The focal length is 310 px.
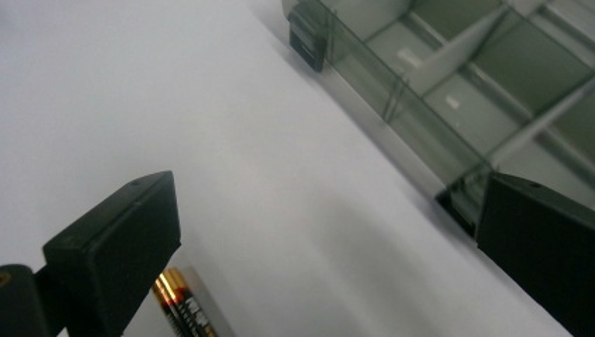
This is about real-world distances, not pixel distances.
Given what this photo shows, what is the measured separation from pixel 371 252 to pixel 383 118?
0.070 metres

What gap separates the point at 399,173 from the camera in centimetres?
15.9

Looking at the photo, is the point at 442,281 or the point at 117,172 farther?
the point at 117,172

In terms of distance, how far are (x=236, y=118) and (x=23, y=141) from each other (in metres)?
0.129

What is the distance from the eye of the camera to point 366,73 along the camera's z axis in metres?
0.146

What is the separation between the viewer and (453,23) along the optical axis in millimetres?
178

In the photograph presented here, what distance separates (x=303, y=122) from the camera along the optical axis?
0.565 feet

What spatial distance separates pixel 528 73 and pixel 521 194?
0.114 m

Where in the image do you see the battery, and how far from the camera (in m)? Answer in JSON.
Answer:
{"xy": [183, 311], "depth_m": 0.137}

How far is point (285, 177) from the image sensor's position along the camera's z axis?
16.3 cm

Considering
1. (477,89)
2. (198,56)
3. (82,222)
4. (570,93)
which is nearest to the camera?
(82,222)

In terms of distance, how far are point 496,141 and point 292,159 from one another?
10.8cm

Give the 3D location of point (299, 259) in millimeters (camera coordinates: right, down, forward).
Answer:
(1, 45, 150)

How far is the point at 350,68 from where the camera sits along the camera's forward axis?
157mm

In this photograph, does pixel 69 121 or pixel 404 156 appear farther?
pixel 69 121

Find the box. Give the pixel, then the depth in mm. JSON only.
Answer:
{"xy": [451, 91], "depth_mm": 170}

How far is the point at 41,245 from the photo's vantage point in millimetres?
161

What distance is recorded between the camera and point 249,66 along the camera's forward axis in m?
0.186

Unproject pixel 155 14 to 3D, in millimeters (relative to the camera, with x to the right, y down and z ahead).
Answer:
(-95, -103, 204)
